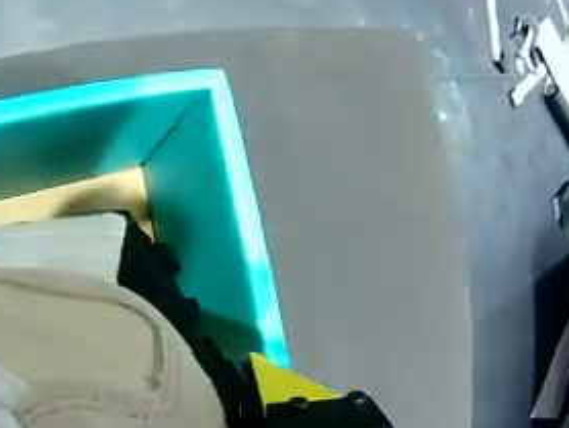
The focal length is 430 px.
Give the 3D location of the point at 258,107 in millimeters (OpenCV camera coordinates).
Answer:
(-17, -75, 298)

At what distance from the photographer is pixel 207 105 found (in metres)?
0.136

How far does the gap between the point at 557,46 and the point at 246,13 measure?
2219 millimetres

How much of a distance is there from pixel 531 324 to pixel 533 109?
1031 mm

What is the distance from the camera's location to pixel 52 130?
12.5cm

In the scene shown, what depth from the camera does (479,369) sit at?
1587 millimetres

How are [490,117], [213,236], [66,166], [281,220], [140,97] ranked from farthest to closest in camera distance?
[490,117]
[281,220]
[66,166]
[213,236]
[140,97]

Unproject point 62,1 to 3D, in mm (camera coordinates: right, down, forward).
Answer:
(-396, -398, 655)

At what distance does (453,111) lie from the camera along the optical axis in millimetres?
1533

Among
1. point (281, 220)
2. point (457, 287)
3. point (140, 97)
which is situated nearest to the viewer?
point (140, 97)

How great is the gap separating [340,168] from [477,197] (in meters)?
1.450

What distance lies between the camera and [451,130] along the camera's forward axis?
1519 mm

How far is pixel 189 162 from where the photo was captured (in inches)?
6.50

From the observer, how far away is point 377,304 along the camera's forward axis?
0.340 metres

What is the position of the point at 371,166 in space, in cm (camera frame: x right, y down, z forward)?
(7.0, -3.7, 34.2)

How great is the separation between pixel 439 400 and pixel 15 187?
0.398m

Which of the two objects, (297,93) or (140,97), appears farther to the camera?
(297,93)

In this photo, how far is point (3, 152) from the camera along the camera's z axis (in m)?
0.129

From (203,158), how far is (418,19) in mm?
1495

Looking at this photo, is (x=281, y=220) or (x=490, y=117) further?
(x=490, y=117)

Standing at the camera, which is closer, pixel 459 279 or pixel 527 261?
pixel 459 279

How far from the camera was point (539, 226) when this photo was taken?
1.849 m

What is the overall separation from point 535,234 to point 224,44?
1992 millimetres
